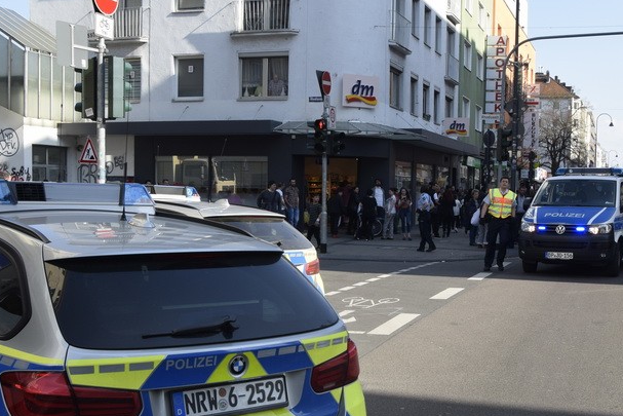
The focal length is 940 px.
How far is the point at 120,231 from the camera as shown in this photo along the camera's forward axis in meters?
4.51

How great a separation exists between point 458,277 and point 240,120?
1583cm

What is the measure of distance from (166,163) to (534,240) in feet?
61.1

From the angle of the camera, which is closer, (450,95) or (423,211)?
(423,211)

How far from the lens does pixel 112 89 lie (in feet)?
39.1

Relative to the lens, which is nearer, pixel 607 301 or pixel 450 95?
pixel 607 301

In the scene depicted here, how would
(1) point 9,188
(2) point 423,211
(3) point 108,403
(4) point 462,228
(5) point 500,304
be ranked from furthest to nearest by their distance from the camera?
(4) point 462,228 → (2) point 423,211 → (5) point 500,304 → (1) point 9,188 → (3) point 108,403

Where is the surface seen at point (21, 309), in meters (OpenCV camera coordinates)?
(-1.18, 0.42, 3.88)

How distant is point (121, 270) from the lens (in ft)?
13.1

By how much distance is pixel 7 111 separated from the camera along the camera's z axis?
32565 mm

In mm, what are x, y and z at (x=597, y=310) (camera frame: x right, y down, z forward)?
(3944, 1409, 12647)

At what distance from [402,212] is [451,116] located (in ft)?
54.3

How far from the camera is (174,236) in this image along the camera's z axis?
4471 millimetres

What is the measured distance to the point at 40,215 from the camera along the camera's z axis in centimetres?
491

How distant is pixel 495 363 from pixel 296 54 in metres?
24.3

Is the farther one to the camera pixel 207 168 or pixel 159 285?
pixel 207 168

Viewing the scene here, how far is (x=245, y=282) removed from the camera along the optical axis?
4304mm

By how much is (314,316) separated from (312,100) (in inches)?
867

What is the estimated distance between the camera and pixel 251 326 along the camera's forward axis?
4.11 meters

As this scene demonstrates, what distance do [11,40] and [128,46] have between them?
4092 mm

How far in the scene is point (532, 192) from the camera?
45337 mm

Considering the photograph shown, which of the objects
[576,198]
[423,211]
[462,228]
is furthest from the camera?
[462,228]

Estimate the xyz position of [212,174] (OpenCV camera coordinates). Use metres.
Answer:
(-3.41, -1.16, 32.99)
